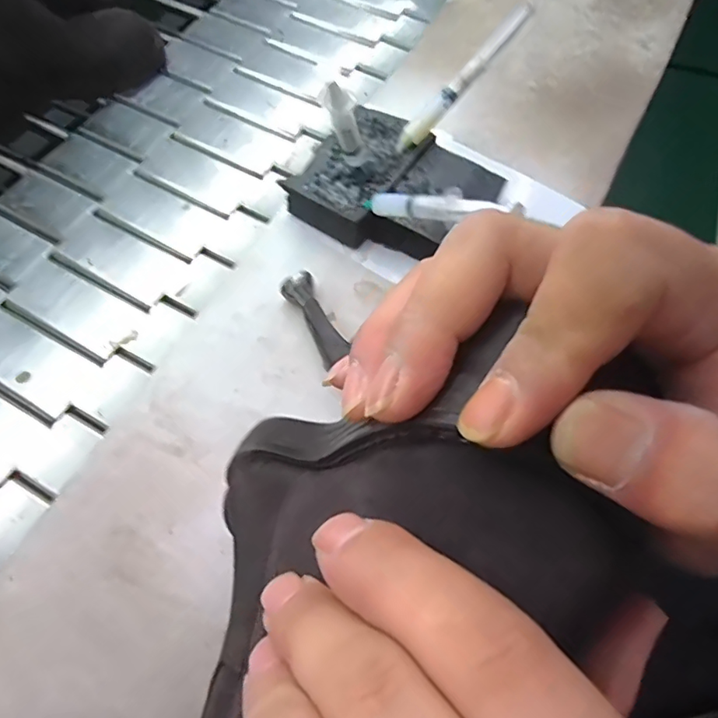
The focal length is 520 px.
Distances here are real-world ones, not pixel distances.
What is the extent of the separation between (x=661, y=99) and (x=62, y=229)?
1533mm

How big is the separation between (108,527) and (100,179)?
1.249 feet

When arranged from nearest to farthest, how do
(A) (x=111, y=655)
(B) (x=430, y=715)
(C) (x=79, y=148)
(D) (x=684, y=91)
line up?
(B) (x=430, y=715) → (A) (x=111, y=655) → (C) (x=79, y=148) → (D) (x=684, y=91)

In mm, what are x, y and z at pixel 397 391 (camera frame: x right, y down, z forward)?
(9, 8, 125)

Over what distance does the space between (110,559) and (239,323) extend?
0.19 meters

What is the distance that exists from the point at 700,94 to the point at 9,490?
175.4cm

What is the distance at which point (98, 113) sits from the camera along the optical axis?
59.7 centimetres

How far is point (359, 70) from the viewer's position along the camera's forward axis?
0.64 metres

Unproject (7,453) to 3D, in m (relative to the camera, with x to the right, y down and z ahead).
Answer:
(-0.286, 0.077, 0.416)

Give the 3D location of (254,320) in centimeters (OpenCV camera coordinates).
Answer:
(-8.4, -3.1, 41.8)

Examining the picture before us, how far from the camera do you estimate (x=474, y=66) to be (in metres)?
0.43

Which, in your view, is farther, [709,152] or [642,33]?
[709,152]

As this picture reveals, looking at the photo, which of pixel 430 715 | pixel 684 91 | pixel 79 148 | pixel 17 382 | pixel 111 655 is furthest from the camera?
pixel 684 91

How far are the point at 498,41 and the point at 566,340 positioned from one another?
41.1 cm

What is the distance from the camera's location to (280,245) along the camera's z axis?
17.68 inches

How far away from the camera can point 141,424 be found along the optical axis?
37.5cm

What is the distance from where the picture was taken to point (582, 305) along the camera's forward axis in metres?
0.10

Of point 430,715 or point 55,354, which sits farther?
point 55,354

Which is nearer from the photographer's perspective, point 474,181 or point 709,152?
point 474,181

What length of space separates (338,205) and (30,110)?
41.0cm

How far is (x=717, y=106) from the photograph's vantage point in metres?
1.41

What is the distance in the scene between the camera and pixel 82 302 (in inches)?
18.98

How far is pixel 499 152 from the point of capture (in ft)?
1.65
